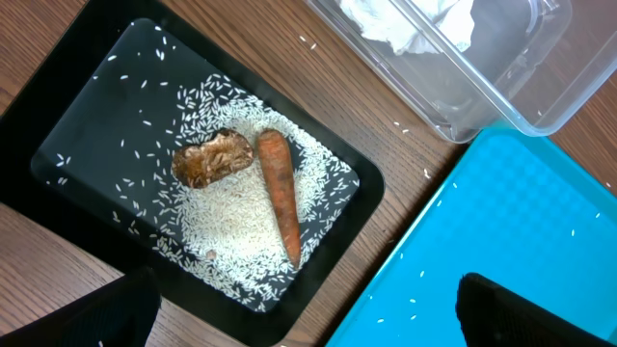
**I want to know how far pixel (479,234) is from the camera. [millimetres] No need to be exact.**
around 326mm

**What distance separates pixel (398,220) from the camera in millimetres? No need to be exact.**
around 315mm

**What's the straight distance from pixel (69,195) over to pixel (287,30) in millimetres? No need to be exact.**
around 238mm

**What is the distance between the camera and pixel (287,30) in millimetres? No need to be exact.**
around 284mm

